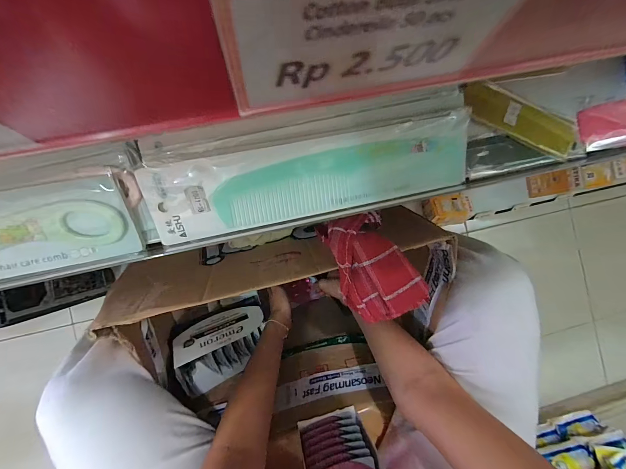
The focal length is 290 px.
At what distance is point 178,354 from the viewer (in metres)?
0.51

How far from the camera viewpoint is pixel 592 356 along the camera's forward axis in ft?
3.76

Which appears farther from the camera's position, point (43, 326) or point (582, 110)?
point (43, 326)

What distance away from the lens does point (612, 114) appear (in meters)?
0.29

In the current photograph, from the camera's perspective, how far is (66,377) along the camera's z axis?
290 mm

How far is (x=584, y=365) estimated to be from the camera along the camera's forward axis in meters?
1.20

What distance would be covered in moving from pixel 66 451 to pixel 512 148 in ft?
1.67

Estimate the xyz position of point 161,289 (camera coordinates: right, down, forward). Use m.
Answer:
(-0.186, 0.068, 0.357)

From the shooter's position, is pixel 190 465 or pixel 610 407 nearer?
pixel 190 465

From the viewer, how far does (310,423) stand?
1.362 ft

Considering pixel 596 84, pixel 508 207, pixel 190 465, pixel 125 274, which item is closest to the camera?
pixel 596 84

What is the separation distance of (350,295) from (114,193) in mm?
242

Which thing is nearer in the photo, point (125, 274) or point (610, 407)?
point (125, 274)

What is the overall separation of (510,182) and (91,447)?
1083 millimetres

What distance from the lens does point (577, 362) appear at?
47.82 inches

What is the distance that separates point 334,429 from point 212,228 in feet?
1.12

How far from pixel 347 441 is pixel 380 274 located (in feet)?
0.80

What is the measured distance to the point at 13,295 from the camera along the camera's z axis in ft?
1.43

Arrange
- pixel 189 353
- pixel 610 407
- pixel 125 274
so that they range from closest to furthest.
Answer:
1. pixel 125 274
2. pixel 189 353
3. pixel 610 407

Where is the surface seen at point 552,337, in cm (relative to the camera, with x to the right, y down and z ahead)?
(108.4, 46.5, 131.2)

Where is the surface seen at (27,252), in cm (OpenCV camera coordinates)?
(-19.9, 1.3, 20.3)

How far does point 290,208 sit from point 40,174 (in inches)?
6.47

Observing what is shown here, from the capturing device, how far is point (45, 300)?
0.49 m
